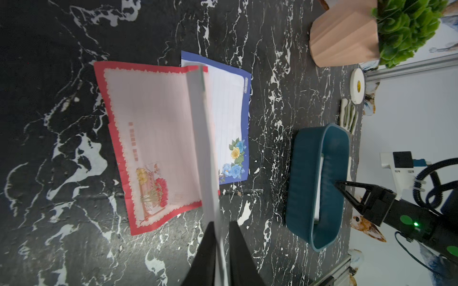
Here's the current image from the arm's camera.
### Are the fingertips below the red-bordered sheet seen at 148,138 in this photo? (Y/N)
Y.

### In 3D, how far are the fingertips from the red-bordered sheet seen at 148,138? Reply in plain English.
From the end effector fingertips to the red-bordered sheet seen at 148,138 it is 4.8 inches.

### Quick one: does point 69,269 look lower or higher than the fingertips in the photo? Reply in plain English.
Point 69,269 is lower in the photo.

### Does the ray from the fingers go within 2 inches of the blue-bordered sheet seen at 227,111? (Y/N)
Y

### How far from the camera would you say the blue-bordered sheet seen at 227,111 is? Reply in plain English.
The z-distance from the camera to the blue-bordered sheet seen at 227,111 is 9.4 inches.

